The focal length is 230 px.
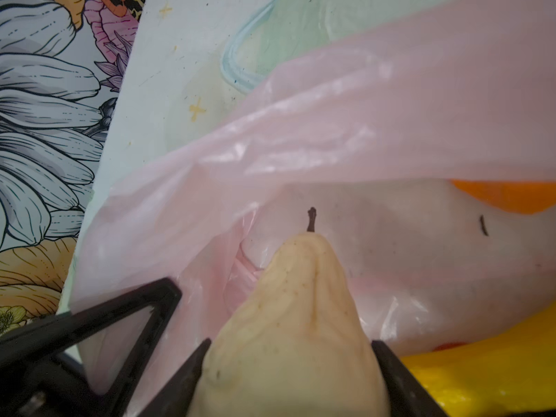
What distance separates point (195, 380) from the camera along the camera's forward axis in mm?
70

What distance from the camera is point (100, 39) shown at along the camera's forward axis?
0.349m

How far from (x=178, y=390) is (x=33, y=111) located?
414 millimetres

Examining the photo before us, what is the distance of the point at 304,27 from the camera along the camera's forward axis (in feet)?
0.627

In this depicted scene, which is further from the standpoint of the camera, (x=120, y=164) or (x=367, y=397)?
(x=120, y=164)

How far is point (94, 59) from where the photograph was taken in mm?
352

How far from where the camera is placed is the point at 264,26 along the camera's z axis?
0.696 ft

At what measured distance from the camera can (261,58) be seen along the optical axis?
210mm

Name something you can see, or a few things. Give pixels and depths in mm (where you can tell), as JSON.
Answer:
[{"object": "orange", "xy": [513, 196]}, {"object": "yellow banana", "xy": [542, 343], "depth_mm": 85}, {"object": "pale pear", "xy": [300, 288]}]

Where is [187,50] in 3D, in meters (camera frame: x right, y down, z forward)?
(-0.095, -0.155, 0.262)

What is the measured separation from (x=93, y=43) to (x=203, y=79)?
221 millimetres

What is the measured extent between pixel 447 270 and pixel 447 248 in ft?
0.039

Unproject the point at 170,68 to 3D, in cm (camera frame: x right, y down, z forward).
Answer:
(-11.8, -14.4, 27.5)

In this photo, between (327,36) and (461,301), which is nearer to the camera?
(461,301)

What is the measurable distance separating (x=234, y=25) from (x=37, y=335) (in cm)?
25.5

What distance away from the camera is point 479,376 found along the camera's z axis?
0.093 meters

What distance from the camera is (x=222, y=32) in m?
0.238

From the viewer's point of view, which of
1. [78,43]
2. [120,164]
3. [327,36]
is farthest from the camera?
[78,43]
